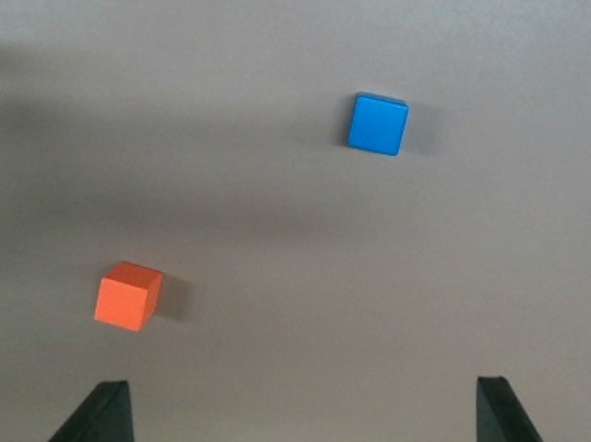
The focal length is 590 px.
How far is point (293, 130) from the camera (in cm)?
60.6
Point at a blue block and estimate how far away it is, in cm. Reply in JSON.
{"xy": [378, 126], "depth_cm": 55.4}
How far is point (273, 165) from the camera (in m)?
0.615
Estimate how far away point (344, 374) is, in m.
0.664
